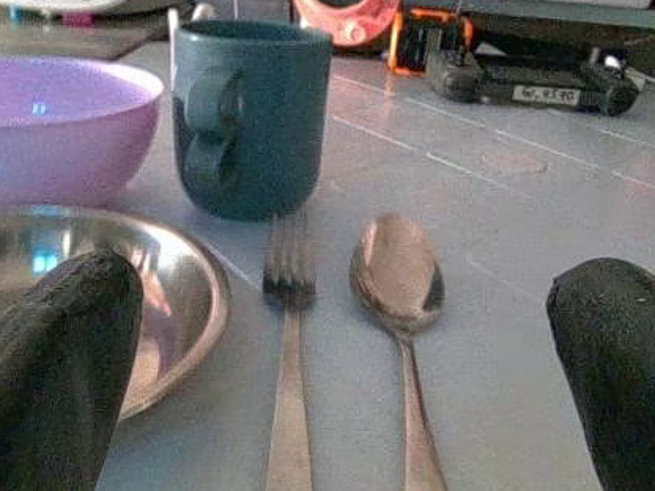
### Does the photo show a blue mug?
yes

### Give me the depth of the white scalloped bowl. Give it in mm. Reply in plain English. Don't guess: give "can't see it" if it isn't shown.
can't see it

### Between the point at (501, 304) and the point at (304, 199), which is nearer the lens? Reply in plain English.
The point at (501, 304) is nearer the lens.

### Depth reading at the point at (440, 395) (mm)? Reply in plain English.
224 millimetres.

